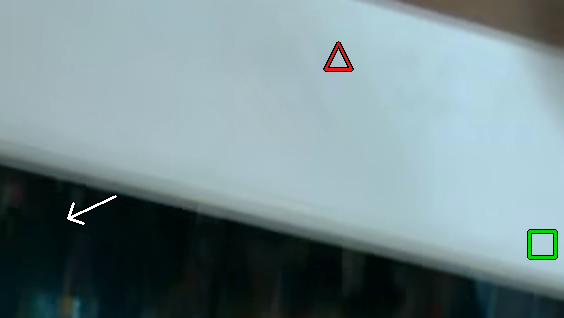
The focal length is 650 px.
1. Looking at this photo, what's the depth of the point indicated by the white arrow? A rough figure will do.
89 cm
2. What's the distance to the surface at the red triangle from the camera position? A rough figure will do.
102 cm
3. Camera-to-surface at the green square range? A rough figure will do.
104 cm
